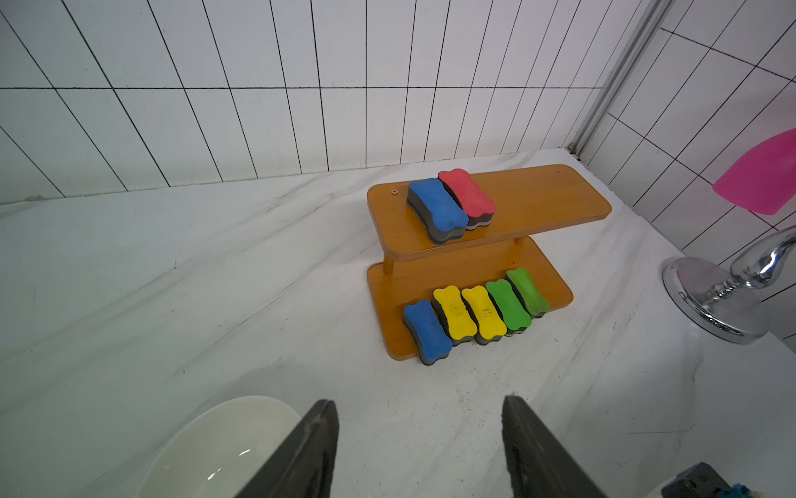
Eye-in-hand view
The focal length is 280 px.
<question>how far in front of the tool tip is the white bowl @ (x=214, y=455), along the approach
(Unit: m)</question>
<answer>0.081 m.</answer>
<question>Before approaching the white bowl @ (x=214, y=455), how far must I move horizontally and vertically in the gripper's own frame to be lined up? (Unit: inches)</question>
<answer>Left by 6.9 in; down by 6.9 in.</answer>
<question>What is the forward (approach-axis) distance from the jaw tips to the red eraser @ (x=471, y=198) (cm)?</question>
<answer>21.4 cm.</answer>
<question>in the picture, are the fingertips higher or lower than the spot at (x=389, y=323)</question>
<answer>Lower.</answer>
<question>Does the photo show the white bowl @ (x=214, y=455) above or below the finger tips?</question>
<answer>Below.</answer>
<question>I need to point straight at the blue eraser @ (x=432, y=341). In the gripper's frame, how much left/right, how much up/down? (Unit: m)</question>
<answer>Right by 0.024 m; down by 0.146 m.</answer>
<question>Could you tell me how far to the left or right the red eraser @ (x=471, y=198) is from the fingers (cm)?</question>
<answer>Right by 6.0 cm.</answer>
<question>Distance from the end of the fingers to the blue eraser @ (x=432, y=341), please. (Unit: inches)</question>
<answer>9.2 in.</answer>
